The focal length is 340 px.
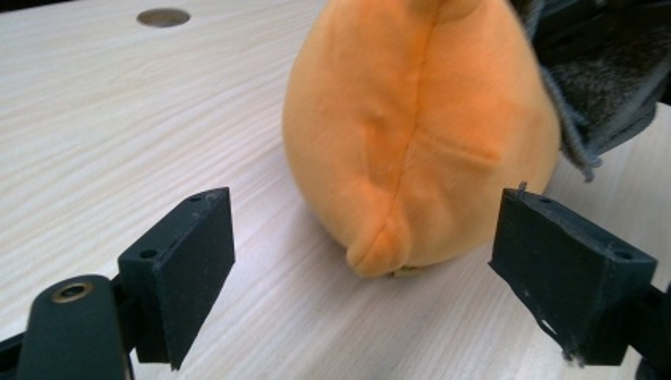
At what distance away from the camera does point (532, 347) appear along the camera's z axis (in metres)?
0.151

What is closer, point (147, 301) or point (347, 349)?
point (147, 301)

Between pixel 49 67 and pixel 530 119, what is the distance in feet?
1.070

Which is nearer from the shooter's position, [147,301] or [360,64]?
[147,301]

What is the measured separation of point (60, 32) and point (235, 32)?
0.148 m

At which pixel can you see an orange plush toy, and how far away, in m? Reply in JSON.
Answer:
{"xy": [420, 133], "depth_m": 0.117}

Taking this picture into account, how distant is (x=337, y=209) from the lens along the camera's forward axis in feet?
0.433

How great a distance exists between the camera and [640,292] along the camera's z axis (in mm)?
63

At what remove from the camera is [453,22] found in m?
0.108

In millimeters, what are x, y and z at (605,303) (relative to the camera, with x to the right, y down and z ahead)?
(51, 21, 64)

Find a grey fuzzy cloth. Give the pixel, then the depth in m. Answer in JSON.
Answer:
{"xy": [602, 87], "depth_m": 0.144}

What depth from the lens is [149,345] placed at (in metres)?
0.065

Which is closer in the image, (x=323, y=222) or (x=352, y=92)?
(x=352, y=92)

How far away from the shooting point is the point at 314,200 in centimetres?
14.1

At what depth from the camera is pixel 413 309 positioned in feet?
0.518

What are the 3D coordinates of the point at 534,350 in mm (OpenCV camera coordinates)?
(88, 71, 150)

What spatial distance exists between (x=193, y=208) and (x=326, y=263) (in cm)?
9.6

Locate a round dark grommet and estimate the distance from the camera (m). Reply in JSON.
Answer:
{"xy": [162, 18], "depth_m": 0.347}

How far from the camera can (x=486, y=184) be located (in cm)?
11.8

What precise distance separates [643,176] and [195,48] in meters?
0.373
